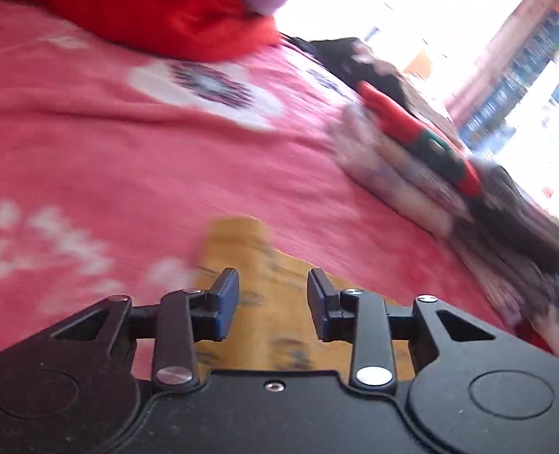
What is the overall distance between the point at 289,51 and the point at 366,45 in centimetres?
33.8

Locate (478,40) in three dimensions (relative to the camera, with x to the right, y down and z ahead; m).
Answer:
(1.352, -1.220, 1.717)

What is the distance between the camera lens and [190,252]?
8.35 inches

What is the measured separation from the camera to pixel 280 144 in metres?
0.373

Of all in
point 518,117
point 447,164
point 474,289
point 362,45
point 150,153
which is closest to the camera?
point 150,153

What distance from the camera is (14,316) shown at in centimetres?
12.2

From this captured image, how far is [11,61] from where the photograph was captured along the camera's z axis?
0.635 ft

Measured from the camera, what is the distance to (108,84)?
0.856ft

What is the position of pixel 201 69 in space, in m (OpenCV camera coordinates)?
(-0.104, -0.208, 0.406)

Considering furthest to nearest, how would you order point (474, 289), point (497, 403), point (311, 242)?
1. point (474, 289)
2. point (311, 242)
3. point (497, 403)

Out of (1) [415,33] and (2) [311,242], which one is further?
(1) [415,33]

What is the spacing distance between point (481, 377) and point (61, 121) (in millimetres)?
271

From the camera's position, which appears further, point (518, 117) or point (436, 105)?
point (518, 117)

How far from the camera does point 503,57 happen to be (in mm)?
1667

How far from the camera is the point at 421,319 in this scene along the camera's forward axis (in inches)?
3.31

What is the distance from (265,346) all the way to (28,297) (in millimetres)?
138

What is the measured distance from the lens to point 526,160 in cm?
149.6

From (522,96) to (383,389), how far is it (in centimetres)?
233.4

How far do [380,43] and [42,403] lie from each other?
354.4 centimetres

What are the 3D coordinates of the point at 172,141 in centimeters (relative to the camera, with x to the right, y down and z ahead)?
(-9.0, -7.0, 26.7)

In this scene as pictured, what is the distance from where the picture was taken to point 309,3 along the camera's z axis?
2686 millimetres

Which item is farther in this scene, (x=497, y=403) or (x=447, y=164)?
(x=447, y=164)

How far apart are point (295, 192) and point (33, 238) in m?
0.236
